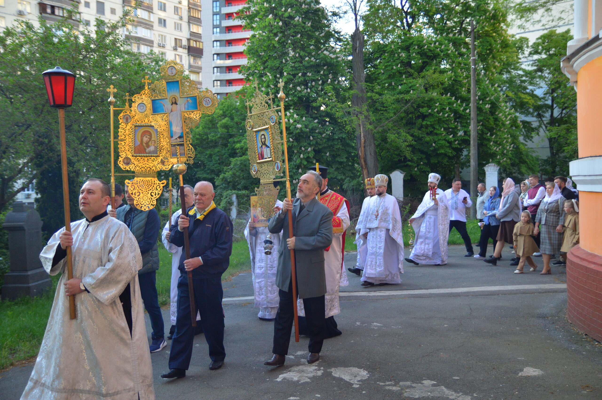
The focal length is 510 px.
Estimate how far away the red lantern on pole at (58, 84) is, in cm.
415.2
